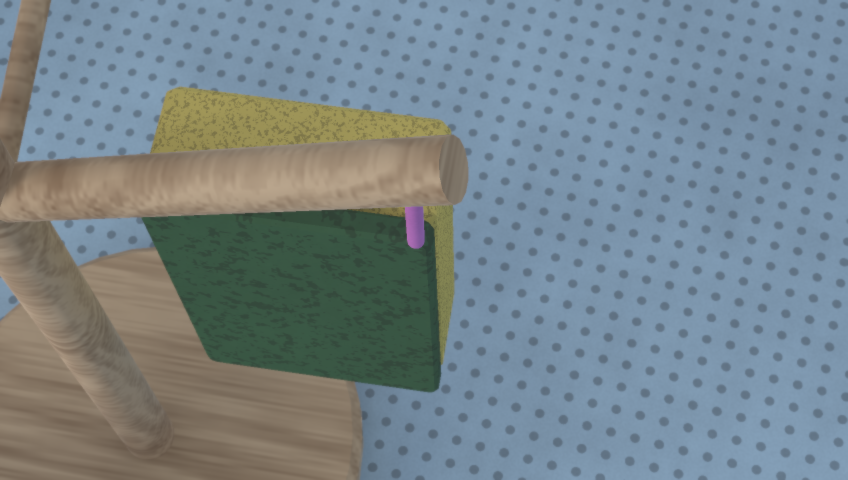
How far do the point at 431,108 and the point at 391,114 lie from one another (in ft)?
0.782

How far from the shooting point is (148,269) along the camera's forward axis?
0.507 metres

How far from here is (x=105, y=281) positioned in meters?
0.505

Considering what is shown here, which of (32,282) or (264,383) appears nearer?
(32,282)

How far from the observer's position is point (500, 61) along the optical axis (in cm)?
55.5

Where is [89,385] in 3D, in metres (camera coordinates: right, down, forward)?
(-0.095, 0.041, 0.408)

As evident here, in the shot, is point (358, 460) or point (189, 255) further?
point (358, 460)

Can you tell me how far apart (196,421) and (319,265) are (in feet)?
0.607

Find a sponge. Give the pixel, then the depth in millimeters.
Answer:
(307,263), 315 millimeters

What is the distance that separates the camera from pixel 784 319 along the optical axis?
509 mm

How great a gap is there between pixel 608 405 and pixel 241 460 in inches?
5.00

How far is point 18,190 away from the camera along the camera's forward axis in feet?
0.992

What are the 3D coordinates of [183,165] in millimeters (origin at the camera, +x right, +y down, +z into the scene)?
(-48, -15, 285)

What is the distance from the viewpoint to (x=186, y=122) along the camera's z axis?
1.014ft

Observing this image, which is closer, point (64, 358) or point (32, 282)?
point (32, 282)

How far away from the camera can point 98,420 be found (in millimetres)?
484

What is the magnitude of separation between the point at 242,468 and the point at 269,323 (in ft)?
0.444

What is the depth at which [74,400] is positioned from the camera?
487 mm
